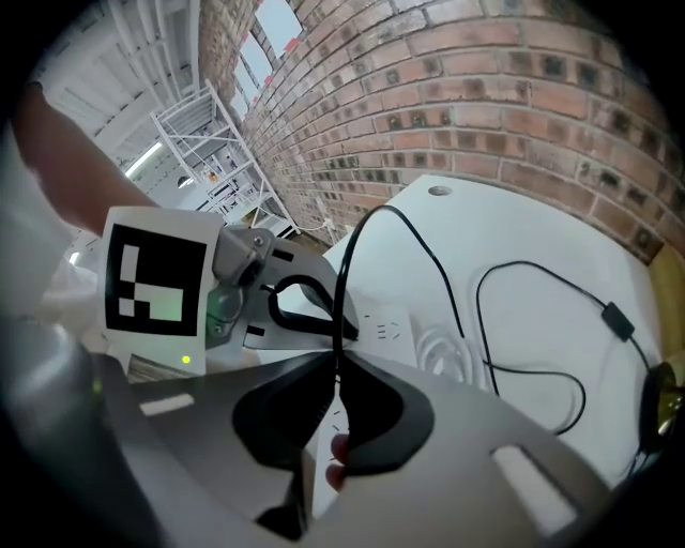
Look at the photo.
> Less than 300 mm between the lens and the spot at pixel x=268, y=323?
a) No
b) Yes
b) Yes
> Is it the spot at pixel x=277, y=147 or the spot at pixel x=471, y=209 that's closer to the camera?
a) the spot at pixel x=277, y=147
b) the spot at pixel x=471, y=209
b) the spot at pixel x=471, y=209
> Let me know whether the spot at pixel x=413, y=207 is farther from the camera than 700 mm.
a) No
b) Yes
a) No
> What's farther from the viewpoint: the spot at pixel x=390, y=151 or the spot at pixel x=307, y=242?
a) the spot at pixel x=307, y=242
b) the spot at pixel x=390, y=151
a) the spot at pixel x=307, y=242
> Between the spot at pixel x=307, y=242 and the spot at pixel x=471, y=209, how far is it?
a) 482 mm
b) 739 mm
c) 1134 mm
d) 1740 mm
d) 1740 mm
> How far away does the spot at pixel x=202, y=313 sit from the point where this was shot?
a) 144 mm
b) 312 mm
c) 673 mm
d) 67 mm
d) 67 mm
